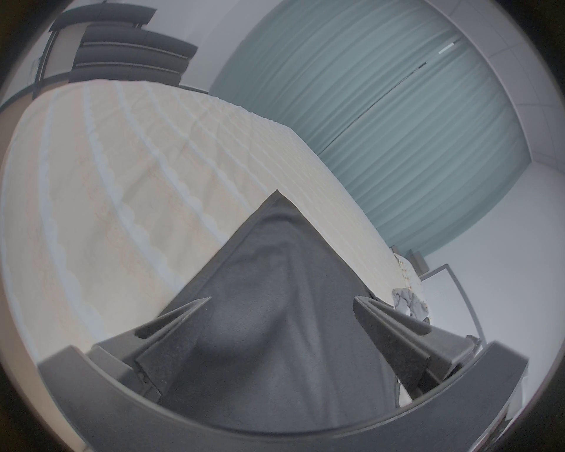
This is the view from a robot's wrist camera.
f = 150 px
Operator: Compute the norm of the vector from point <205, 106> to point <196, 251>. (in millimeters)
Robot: Straight line: 434 mm.
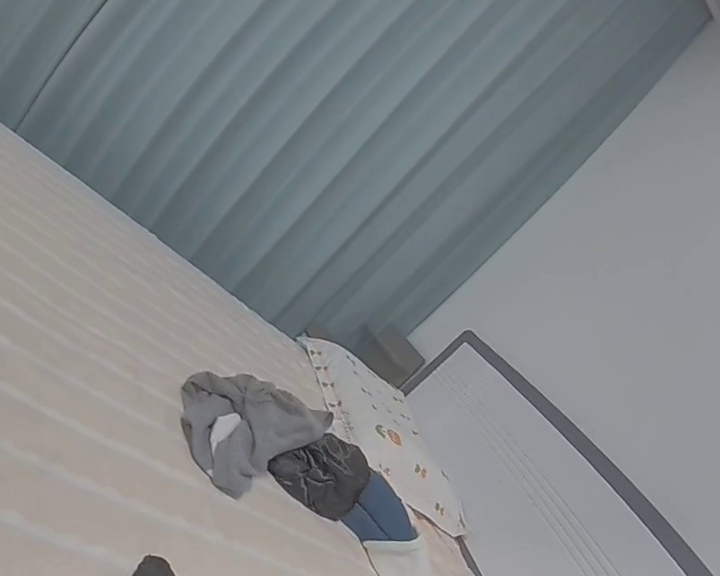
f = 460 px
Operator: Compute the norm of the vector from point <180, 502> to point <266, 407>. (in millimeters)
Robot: Straight line: 214 mm.
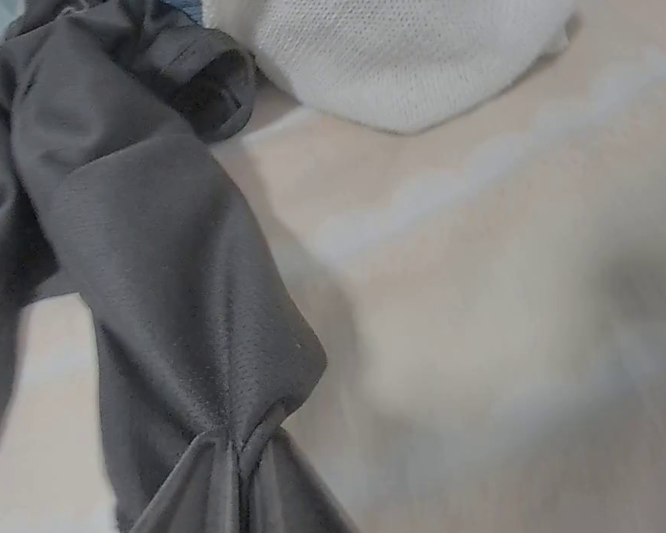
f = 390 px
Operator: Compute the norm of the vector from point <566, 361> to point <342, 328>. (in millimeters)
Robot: Straight line: 64 mm.
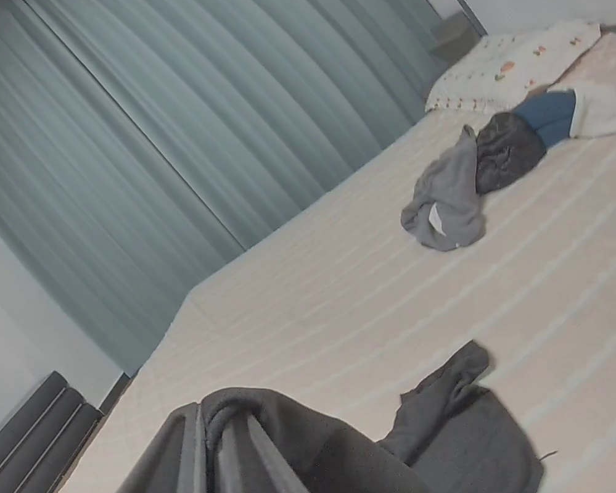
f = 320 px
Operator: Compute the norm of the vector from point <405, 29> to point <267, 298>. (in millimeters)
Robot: Straight line: 1558 mm.
